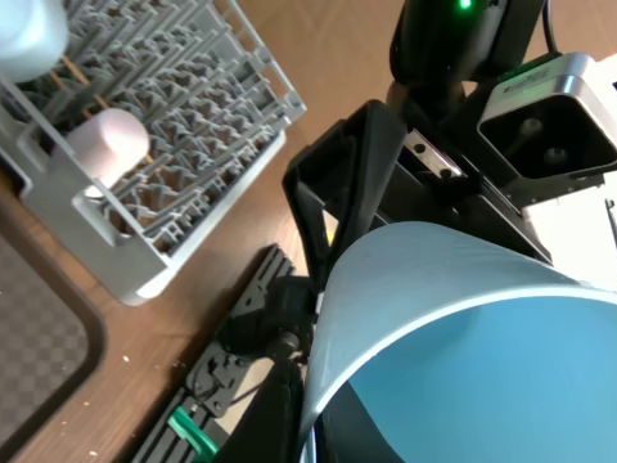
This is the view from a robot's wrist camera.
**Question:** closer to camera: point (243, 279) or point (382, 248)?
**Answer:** point (382, 248)

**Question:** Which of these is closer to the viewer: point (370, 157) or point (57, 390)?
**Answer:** point (370, 157)

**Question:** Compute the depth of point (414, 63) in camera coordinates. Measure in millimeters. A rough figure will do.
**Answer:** 241 mm

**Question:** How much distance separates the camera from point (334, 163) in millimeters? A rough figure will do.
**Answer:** 190 mm

